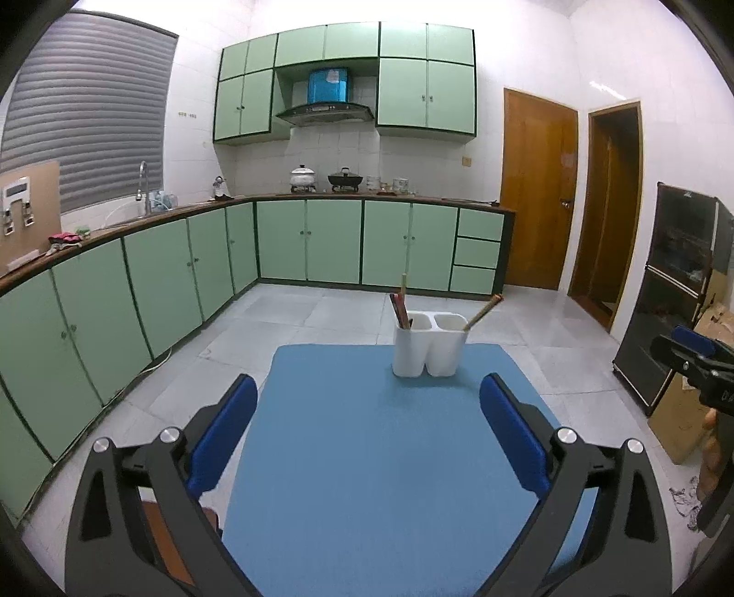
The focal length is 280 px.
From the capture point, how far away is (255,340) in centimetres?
157.2

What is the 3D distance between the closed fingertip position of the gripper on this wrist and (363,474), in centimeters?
32.2

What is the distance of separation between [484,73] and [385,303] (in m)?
2.428

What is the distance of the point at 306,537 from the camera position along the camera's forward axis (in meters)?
0.259

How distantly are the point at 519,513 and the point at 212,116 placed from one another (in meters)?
3.104

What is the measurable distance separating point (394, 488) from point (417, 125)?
7.354ft

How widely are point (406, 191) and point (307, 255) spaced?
96.7 centimetres

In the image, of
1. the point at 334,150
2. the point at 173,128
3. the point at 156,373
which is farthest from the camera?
the point at 334,150

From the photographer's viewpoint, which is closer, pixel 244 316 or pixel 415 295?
pixel 244 316

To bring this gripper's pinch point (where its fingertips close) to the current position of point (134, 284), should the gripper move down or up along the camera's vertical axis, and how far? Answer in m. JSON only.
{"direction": "up", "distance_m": 0.120}

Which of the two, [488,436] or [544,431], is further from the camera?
[488,436]

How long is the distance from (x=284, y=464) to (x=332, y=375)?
236 mm

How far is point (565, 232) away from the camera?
94.23 inches

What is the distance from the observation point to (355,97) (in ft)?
7.067

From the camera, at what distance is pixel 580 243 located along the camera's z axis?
7.452 ft

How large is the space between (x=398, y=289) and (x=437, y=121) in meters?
1.406

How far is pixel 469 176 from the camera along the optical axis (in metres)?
2.341

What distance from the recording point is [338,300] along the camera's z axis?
2162 mm

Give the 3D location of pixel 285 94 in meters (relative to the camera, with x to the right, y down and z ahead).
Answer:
(-0.782, -1.931, 2.037)

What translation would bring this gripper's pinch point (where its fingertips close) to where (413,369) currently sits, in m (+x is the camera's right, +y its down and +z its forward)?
(0.093, 0.107, 0.441)

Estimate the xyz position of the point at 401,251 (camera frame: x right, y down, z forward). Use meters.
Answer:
(0.255, -0.388, 2.189)

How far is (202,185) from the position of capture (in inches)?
81.79

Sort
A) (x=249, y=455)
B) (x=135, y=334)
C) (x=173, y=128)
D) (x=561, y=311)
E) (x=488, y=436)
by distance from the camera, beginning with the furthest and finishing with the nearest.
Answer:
(x=561, y=311), (x=173, y=128), (x=135, y=334), (x=488, y=436), (x=249, y=455)

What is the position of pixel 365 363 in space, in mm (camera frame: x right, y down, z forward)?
(-7, 138, 620)

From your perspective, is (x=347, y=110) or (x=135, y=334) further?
(x=347, y=110)

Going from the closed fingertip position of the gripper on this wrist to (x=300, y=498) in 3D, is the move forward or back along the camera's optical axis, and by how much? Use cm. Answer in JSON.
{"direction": "forward", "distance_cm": 18.4}

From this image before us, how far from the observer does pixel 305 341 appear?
160.7cm
